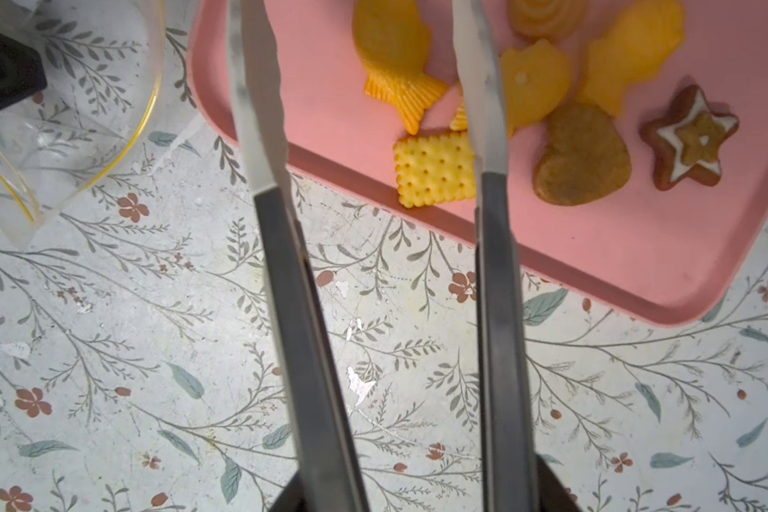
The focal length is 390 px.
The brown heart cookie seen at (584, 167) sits 0.202m from the camera.
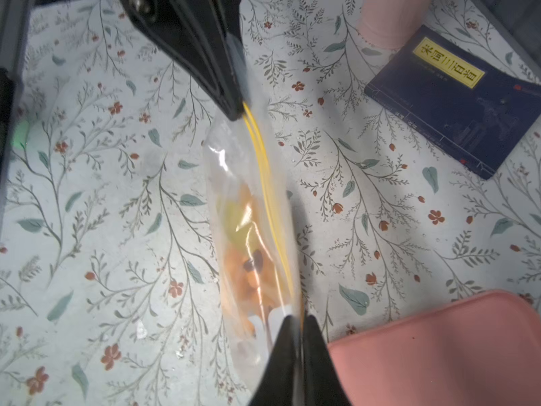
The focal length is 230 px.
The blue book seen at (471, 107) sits 0.278m from the camera.
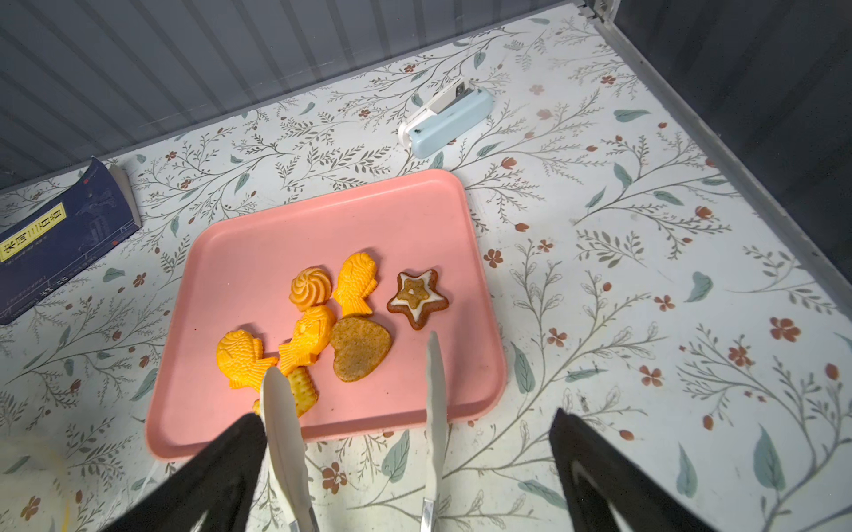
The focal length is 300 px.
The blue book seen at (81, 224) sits 0.379m from the camera.
